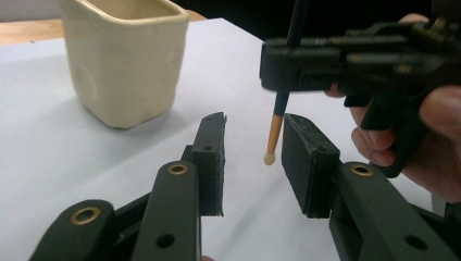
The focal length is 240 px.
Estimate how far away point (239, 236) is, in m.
0.190
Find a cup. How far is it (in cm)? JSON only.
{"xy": [125, 34], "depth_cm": 16.4}
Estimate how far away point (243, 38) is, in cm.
50.7
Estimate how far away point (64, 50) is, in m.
0.298
